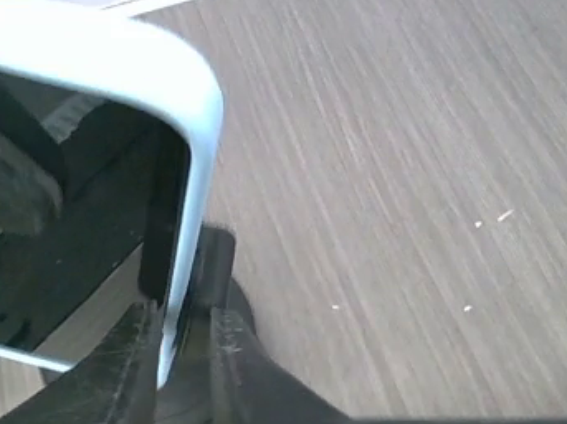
- Estimate how far the phone sits to the left or right of the gripper tips. In centimetres, please.
- left: 1.2 centimeters
- How far into the scene is the phone, counting from the camera? In centimetres, please.
- approximately 8.0 centimeters
